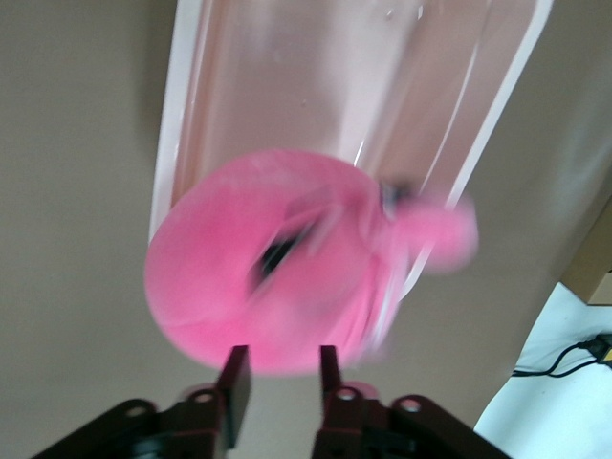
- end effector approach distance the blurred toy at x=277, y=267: 0.029 m
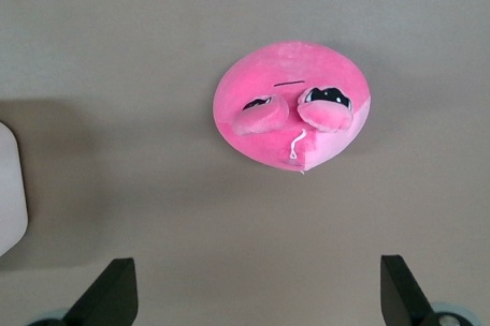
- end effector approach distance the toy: 0.283 m
